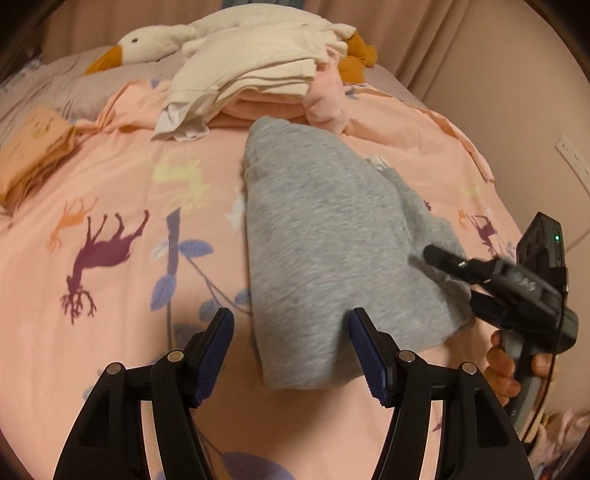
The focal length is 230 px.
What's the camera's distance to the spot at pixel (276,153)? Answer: Around 19.5 cm.
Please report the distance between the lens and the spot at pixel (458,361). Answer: Around 17.6 cm.
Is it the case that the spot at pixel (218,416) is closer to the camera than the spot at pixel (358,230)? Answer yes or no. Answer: Yes.
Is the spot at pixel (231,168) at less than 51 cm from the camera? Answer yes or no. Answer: Yes.
